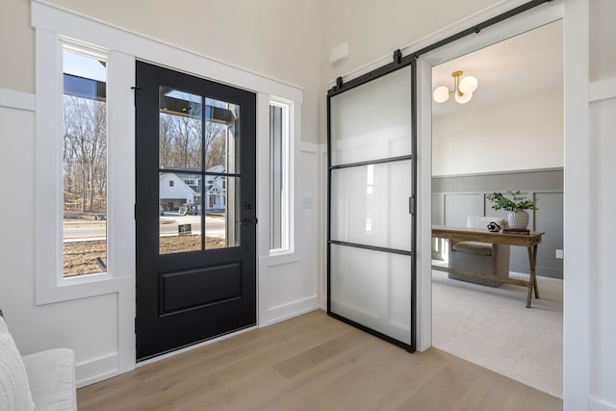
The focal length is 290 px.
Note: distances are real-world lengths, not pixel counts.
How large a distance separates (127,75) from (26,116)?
24.8 inches

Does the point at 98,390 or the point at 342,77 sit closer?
the point at 98,390

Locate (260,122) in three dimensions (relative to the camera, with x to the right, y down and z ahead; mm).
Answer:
(-439, -763, 2662)

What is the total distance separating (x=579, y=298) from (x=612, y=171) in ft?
2.23

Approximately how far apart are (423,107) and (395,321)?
5.77 ft

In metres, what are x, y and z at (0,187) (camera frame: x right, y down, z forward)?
(-1.73, -0.10, 1.62)

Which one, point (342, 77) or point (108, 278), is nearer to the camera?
point (108, 278)

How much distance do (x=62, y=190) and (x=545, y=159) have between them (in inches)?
237

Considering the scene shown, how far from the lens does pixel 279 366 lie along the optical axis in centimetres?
207

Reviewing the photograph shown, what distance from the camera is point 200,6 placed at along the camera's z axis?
2324 millimetres

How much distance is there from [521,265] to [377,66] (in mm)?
4295

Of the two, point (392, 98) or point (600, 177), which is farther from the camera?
point (392, 98)

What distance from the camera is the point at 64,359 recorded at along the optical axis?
4.29 ft

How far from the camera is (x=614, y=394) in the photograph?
1.47 m

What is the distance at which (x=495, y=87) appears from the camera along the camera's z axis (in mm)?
4402

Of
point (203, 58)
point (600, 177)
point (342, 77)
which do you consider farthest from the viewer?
point (342, 77)

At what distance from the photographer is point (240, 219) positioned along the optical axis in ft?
8.45

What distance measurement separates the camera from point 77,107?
1.90 metres

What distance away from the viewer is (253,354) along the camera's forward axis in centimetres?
222

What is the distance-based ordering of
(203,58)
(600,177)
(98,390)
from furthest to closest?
(203,58)
(98,390)
(600,177)

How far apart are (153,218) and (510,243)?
3.63 m

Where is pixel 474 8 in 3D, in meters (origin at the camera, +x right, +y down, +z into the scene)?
(1.12, -1.33, 1.95)

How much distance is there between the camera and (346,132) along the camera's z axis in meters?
2.87
